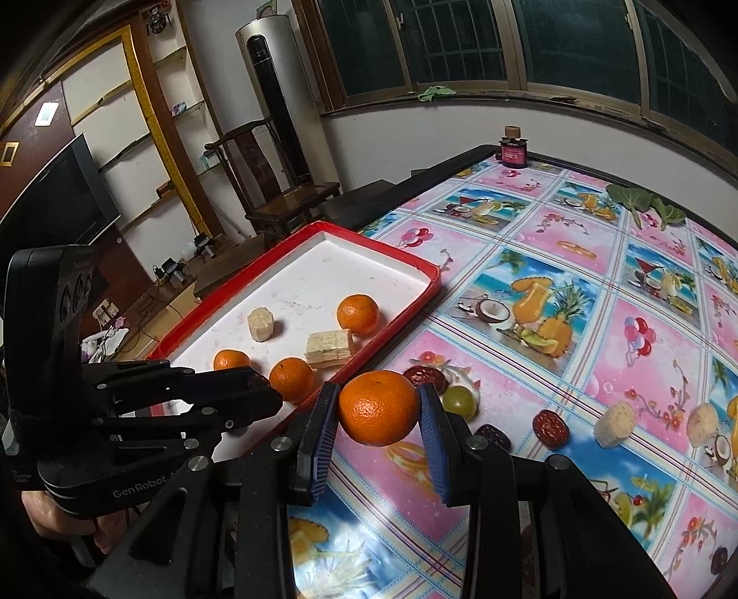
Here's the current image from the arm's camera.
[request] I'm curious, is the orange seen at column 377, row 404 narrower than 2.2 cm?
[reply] no
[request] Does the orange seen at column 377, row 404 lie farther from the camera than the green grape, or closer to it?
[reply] closer
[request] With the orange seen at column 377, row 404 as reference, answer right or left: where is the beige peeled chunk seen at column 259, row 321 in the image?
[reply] left
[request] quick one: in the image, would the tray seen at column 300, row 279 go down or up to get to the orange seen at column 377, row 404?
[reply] down
